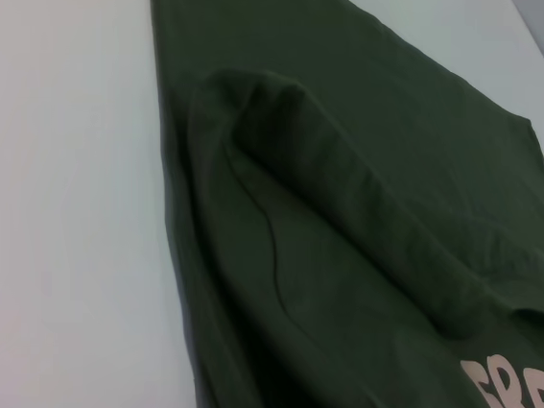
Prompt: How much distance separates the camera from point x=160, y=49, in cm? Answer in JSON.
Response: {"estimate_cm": 28.3}

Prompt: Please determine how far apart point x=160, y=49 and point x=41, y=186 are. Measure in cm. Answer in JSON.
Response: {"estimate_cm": 11.2}

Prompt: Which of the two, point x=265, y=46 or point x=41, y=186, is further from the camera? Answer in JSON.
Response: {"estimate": "point x=265, y=46"}

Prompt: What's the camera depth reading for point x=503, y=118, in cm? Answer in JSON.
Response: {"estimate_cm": 63.9}

